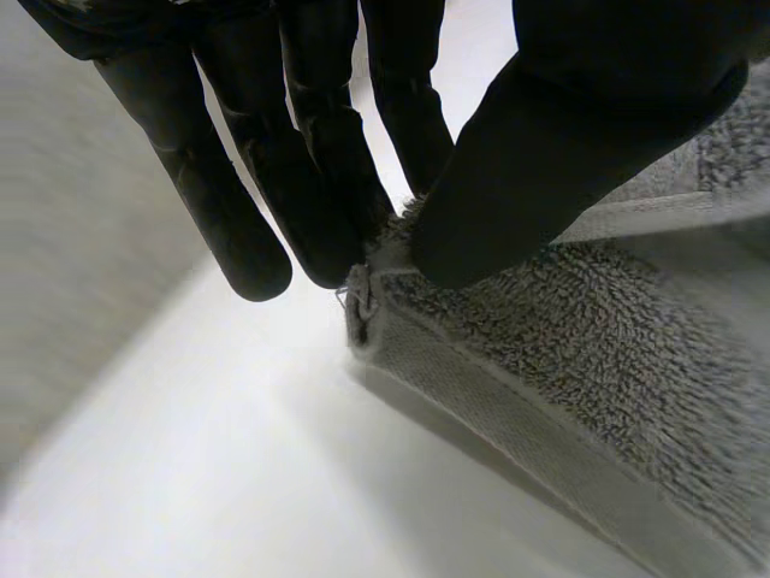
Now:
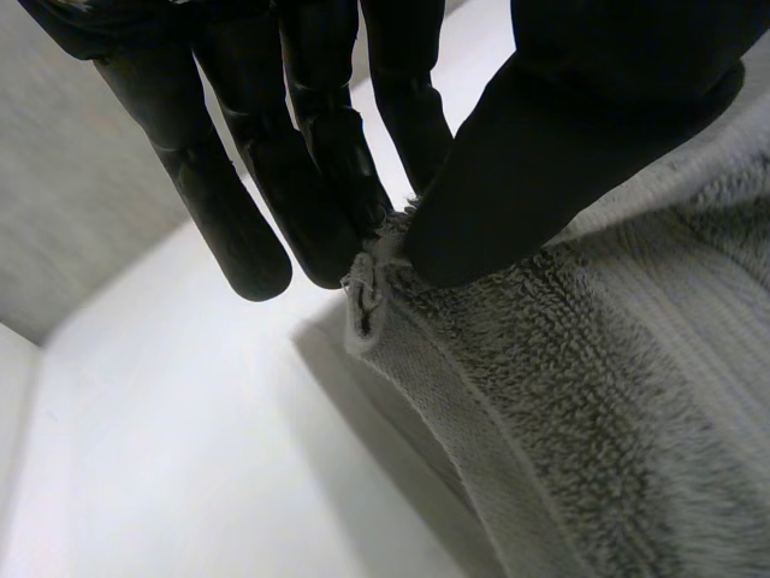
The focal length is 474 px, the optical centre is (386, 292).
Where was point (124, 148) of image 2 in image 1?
[53, 283]
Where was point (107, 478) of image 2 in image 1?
out of view
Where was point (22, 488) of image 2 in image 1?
out of view
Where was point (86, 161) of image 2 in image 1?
[12, 305]
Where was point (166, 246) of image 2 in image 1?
[115, 373]
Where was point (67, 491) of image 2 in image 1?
out of view
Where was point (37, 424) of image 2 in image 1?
out of view
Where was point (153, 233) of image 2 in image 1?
[99, 360]
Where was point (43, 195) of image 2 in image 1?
out of view
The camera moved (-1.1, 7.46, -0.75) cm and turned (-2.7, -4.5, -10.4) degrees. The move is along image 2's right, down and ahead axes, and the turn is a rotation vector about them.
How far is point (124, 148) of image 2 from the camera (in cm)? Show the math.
In image 1: (53, 283)
Lens distortion: small
Corrected for the turn = (53, 283) rotated by (2.7, 4.5, 10.4) degrees = (113, 208)
Shift in y = 208 - 148 = 60 px
Pixels from centre = 208 - 292 = -84 px
Depth = (focal length * move down - pixels from centre * move ahead) / shift = (474 * 7.46 - (-84) * (-0.75)) / 60 = (3536.04 - 63) / 60 = 3473.04 / 60 = 57.9 cm
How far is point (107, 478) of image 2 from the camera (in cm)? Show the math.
In image 1: out of view, so can't triangulate
Estimated depth ≈ 33.3 cm
